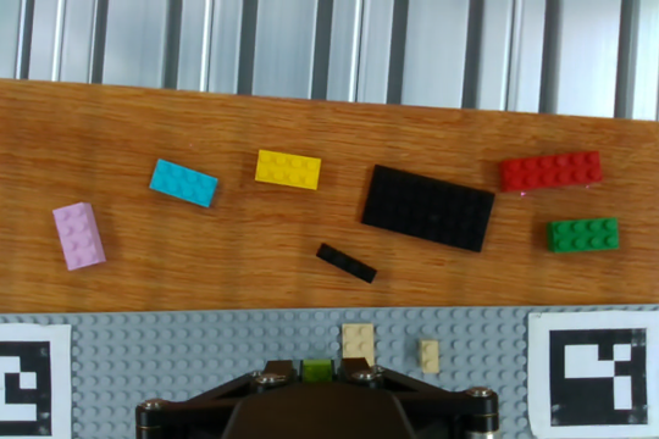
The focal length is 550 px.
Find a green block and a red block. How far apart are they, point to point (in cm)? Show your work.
Green block: pixel (582, 235), depth ≈ 27.8 cm
Red block: pixel (564, 170), depth ≈ 27.7 cm
Difference across the image ≈ 3.4 cm
Depth difference = 27.8 - 27.7 = 0.1 cm
Straight-line distance = sqrt(difference across the image^2 + depth difference^2) = sqrt(3.4^2 + 0.1^2) = 3.4 cm
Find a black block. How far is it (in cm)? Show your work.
Location: (426, 207)
Edges: (369, 193), (487, 223)
Size in the image = sqrt((487 - 369)^2 + (223 - 193)^2) = 122 px
Actual size ≈ 6.2 cm
Distance from the camera = focal length * actual size / size in the image = 550 * 6.2 / 122 = 28.0 cm
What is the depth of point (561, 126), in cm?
29.0
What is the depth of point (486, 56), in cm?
29.2
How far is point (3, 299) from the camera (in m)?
0.295
